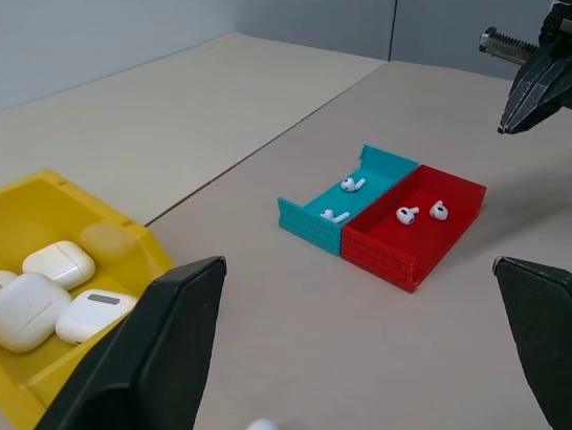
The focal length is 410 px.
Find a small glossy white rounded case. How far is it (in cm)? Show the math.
Location: (63, 261)
Endpoints: (35, 251), (92, 275)
Apparent size = √((92 − 35)² + (275 − 251)²) = 62 px
True size ≈ 4.8 cm
Depth = focal length × true size / apparent size = 410 × 4.8 / 62 = 31.7 cm
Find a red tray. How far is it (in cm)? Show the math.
Location: (412, 242)
Endpoints: (382, 195), (448, 251)
Apparent size = √((448 − 382)² + (251 − 195)²) = 87 px
True size ≈ 8.1 cm
Depth = focal length × true size / apparent size = 410 × 8.1 / 87 = 38.2 cm
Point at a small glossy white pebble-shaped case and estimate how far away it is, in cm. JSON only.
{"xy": [95, 308], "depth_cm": 27.0}
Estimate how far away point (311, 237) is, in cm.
36.9
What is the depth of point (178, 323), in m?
0.071
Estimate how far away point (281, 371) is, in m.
0.265
